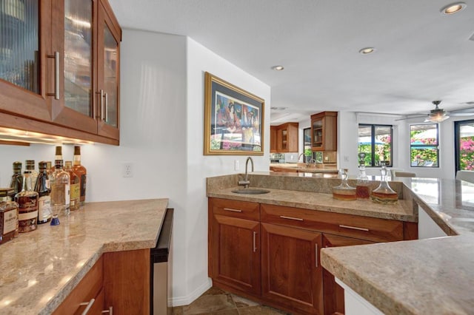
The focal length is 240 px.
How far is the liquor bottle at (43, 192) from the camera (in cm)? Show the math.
Edges: (39, 161), (45, 223)
Physical size: about 31.5 cm
Apparent size = sqrt((45 - 39)^2 + (223 - 161)^2) = 62 px
Distance = focal length * physical size / apparent size = 240 * 31.5 / 62 = 121.9 cm
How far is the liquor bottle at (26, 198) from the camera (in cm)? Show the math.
Edges: (25, 171), (30, 231)
Physical size: about 27.8 cm
Apparent size = sqrt((30 - 25)^2 + (231 - 171)^2) = 60 px
Distance = focal length * physical size / apparent size = 240 * 27.8 / 60 = 111.2 cm
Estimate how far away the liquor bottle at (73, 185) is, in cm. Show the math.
Edges: (70, 161), (76, 209)
Physical size: about 31.5 cm
Apparent size = sqrt((76 - 70)^2 + (209 - 161)^2) = 48 px
Distance = focal length * physical size / apparent size = 240 * 31.5 / 48 = 157.5 cm
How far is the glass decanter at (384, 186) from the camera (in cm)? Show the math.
Edges: (381, 162), (395, 202)
Physical size: about 30.4 cm
Apparent size = sqrt((395 - 381)^2 + (202 - 162)^2) = 42 px
Distance = focal length * physical size / apparent size = 240 * 30.4 / 42 = 173.7 cm
